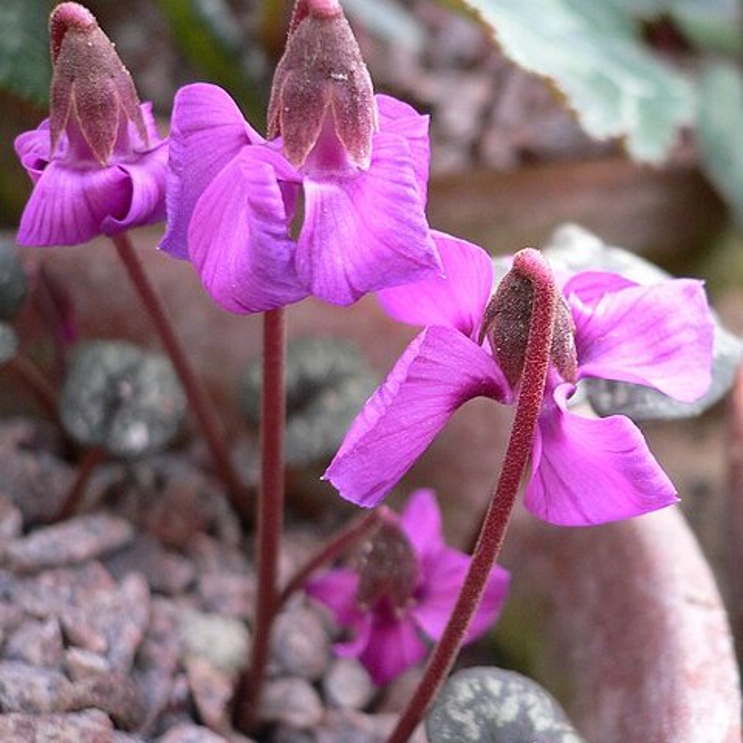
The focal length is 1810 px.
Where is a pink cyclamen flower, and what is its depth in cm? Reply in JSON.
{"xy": [564, 435], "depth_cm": 22.2}
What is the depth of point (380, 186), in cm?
21.8
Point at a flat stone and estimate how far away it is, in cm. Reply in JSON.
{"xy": [112, 623], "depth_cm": 27.5}
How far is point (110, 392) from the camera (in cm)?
29.5
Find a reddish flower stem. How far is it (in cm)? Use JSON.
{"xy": [267, 513], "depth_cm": 25.9}
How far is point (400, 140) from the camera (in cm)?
22.3
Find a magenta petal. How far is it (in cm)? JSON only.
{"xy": [410, 412], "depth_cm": 21.7}
